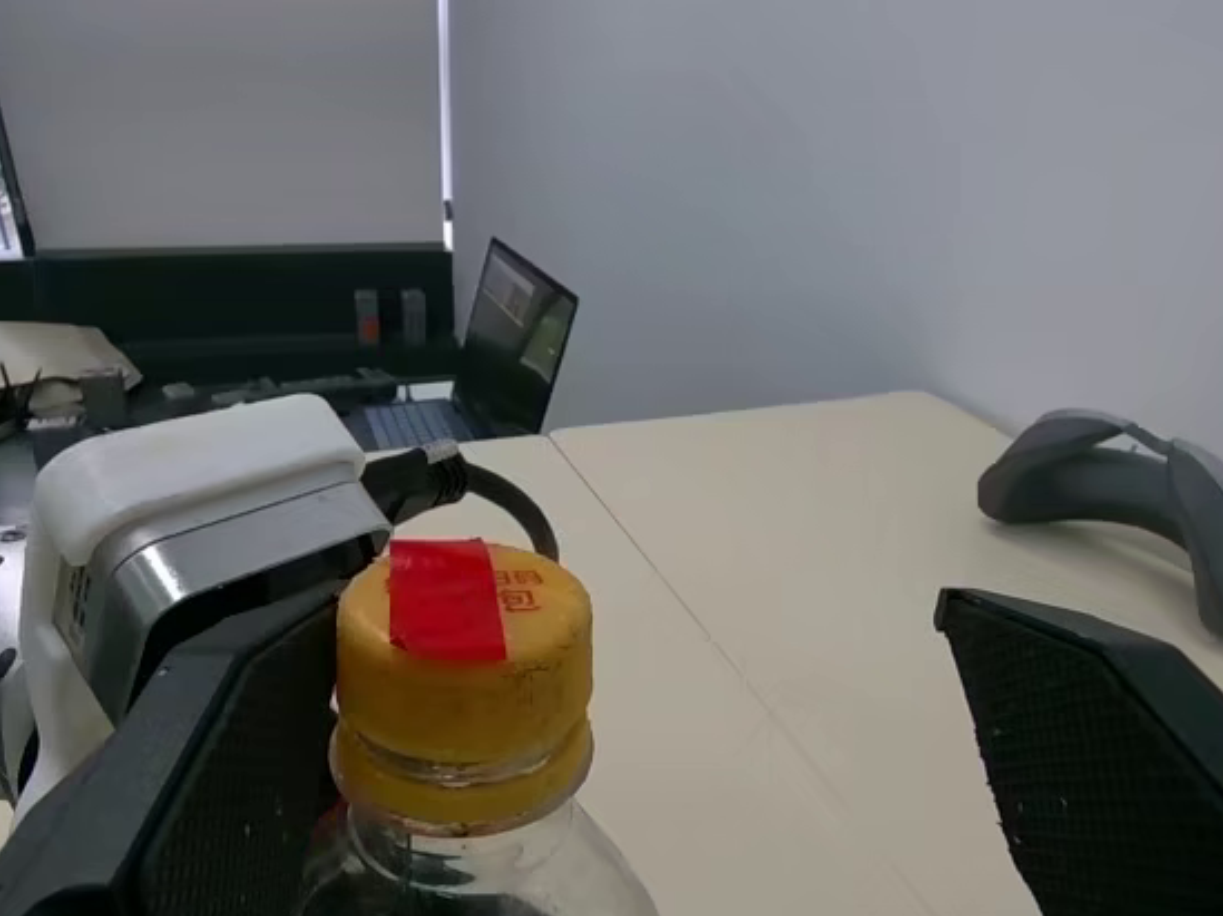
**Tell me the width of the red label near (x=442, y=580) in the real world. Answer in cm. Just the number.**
1.1

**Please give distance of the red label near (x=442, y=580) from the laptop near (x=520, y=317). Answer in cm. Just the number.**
87.3

